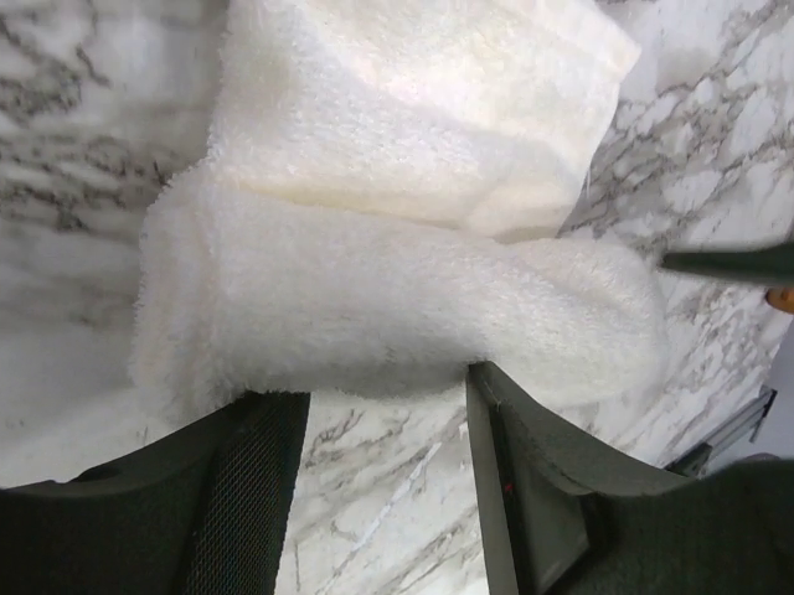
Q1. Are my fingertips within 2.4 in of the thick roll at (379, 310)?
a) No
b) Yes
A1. b

